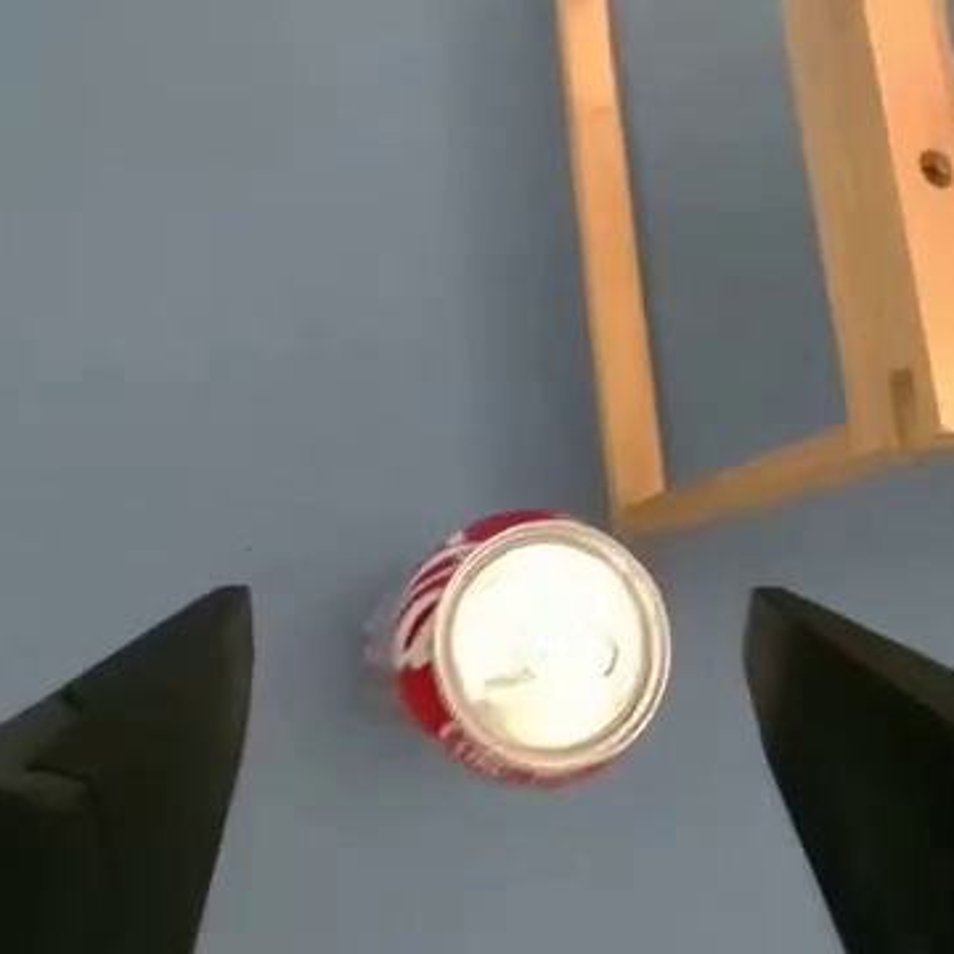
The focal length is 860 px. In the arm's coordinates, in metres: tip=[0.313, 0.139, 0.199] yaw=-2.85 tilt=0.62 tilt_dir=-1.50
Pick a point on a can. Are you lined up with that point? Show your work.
Can: at (533, 645)
Going straight down, the gripper lands at: (447, 648)
Gap right in the image ≈ 0.016 m
Gap up in the image ≈ 0.000 m
Image right, in the arm's axes = (cos(yaw), sin(yaw)) = (cos(-2.85), sin(-2.85)) = (-0.958, -0.287)
Image up, in the arm's axes = (-sin(yaw), cos(yaw)) = (0.287, -0.958)
Move = gap right × image right + gap up × image up = 0.016 × (-0.958, -0.287) + 0.000 × (0.287, -0.958) = (-0.015, -0.005) m
Goal = tip + move = (0.313, 0.139) + (-0.015, -0.005) = (0.298, 0.134) m
Length of the move = √((-0.015)² + (-0.005)²) = 0.016 m
Lined up (within 0.02 m)? 0.016 < 0.02, so yes
